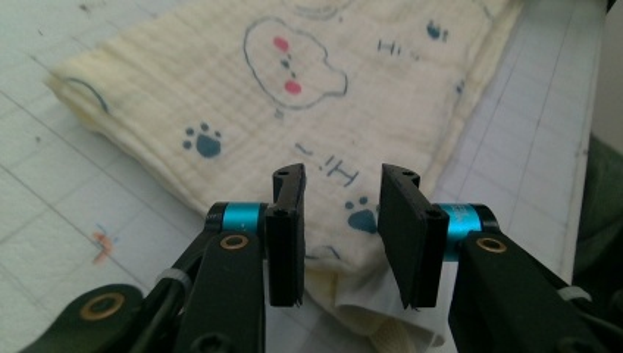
For this image, determine the depth of the spot at (202, 93). Answer in inches. Just the number.

5.3

How far is the spot at (554, 244) from where the picture was taken, in inches? Just the number.

5.2

Has the spot at (63, 28) got more than 3in of space between it and the camera?

yes

The spot at (96, 31) closer than 14in to the lens?

yes

